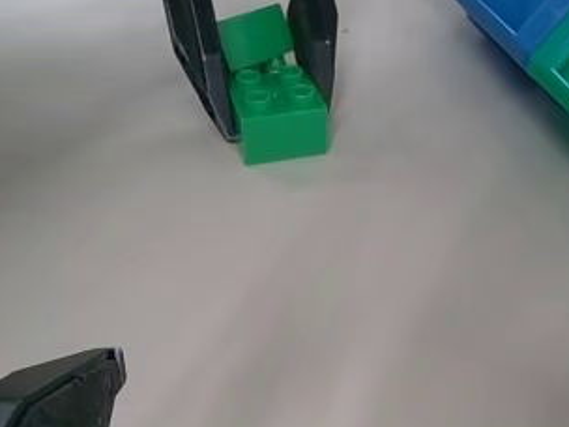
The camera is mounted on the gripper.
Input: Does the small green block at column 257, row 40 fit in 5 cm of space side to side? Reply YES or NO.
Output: YES.
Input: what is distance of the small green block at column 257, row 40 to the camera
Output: 27.5 cm.
